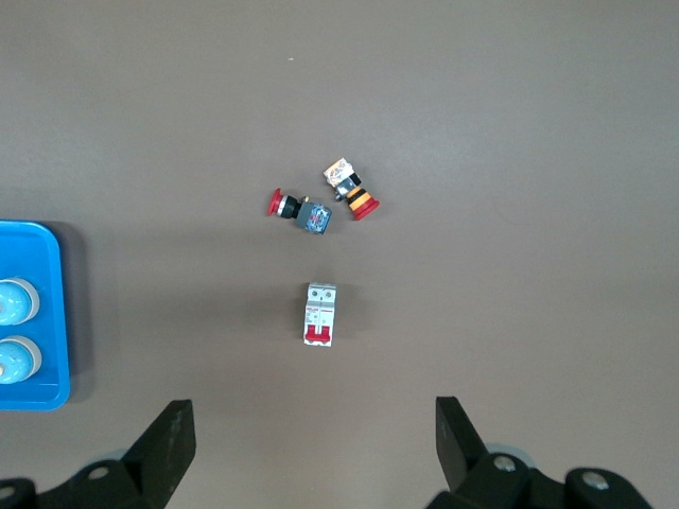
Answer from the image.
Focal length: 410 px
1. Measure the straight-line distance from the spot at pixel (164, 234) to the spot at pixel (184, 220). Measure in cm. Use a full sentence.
distance from the spot at pixel (164, 234) to the spot at pixel (184, 220) is roughly 3.4cm
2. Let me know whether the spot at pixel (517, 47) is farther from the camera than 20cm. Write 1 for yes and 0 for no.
1
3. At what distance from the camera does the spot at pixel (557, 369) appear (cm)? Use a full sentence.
In camera coordinates, the spot at pixel (557, 369) has a depth of 58.8cm.
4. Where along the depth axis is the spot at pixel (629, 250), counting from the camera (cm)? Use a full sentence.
Relative to the camera, the spot at pixel (629, 250) sits at a depth of 55.9cm.
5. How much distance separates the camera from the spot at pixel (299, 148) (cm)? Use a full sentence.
Measured from the camera, the spot at pixel (299, 148) is 53.5cm away.
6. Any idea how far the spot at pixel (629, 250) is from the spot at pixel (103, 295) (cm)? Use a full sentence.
The spot at pixel (629, 250) and the spot at pixel (103, 295) sit about 73.0cm from each other.
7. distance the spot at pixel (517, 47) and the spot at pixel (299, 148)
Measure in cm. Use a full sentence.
The spot at pixel (299, 148) lies at a distance from the spot at pixel (517, 47) of about 30.4cm.
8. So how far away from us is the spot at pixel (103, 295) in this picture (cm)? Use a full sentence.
In this image, the depth of the spot at pixel (103, 295) is roughly 56.8cm.
